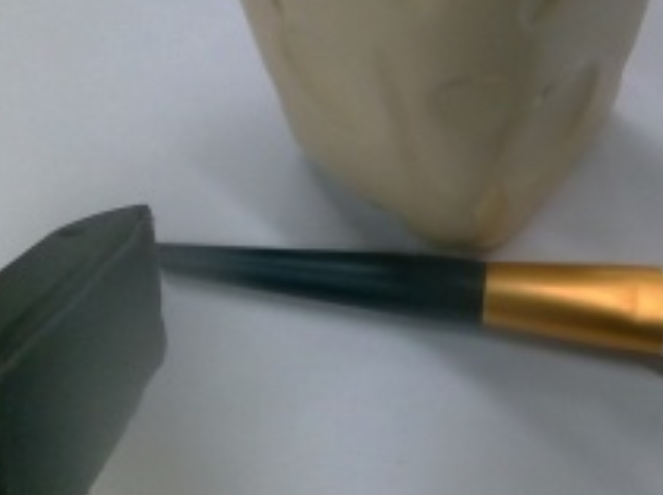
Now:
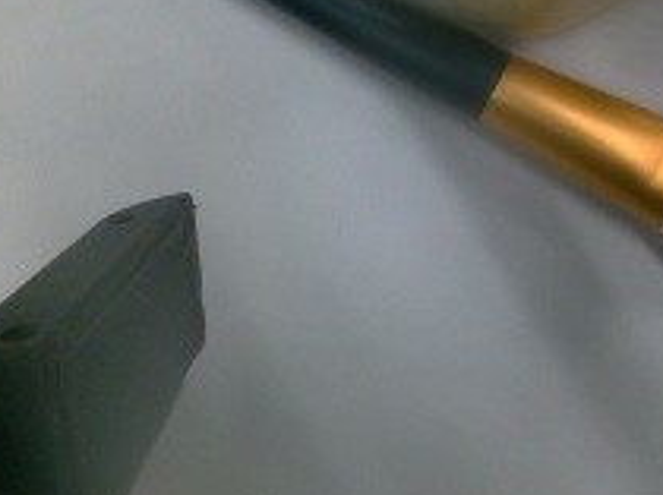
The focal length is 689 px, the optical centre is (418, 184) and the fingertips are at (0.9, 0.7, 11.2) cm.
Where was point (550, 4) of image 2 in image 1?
[501, 212]
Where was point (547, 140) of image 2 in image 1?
[538, 315]
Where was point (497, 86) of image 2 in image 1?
[485, 290]
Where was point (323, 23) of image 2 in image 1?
[328, 292]
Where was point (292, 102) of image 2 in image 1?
[320, 367]
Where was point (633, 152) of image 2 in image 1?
[610, 299]
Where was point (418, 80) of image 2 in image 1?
[420, 310]
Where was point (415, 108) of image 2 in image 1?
[422, 334]
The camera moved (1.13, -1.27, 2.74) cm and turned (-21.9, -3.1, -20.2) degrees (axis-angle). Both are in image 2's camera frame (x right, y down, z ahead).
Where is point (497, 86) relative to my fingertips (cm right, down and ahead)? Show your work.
In image 1: (485, 290)
Lens distortion: small
Without the rotation = (485, 290) rotated by (21.9, 3.1, 20.2) degrees = (529, 52)
Shift in y = 52 − 86 = -34 px
Pixels from centre = 52 − 184 = -132 px
Depth = (focal length × move down − pixels from centre × move ahead) ÷ shift = (689 × (-1.27) − (-132) × 2.74) ÷ (-34) = (-875.03 − (-361.68)) ÷ (-34) = -513.35 ÷ (-34) = 15.1 cm
Right of the camera = (x − centre x) × depth ÷ focal length = (497 − 418) × 15.1 ÷ 689 = 1.7 cm
Down from the camera = (y − centre y) × depth ÷ focal length = (86 − 184) × 15.1 ÷ 689 = -2.1 cm
Offset = (right, down, depth) − fingertips = (1.7, -2.1, 15.1) − (0.9, 0.7, 11.2) = (0.8, -2.8, 3.9) cm
Is that point where the fingertips would close? no
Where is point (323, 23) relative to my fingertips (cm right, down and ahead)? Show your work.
In image 1: (328, 292)
Lens distortion: small
Without the rotation = (328, 292) rotated by (21.9, 3.1, 20.2) degrees = (379, -2)
Shift in x = 379 − 323 = 56 px
Pixels from centre = 379 − 418 = -39 px
Depth = (focal length × move right − pixels from centre × move ahead) ÷ shift = (689 × 1.13 − (-39) × 2.74) ÷ 56 = (778.57 − (-106.86)) ÷ 56 = 885.43 ÷ 56 = 15.8 cm
Right of the camera = (x − centre x) × depth ÷ focal length = (323 − 418) × 15.8 ÷ 689 = -2.2 cm
Down from the camera = (y − centre y) × depth ÷ focal length = (23 − 184) × 15.8 ÷ 689 = -3.7 cm
Offset = (right, down, depth) − fingertips = (-2.2, -3.7, 15.8) − (0.9, 0.7, 11.2) = (-3.1, -4.4, 4.6) cm
Is that point where the fingertips would close? no
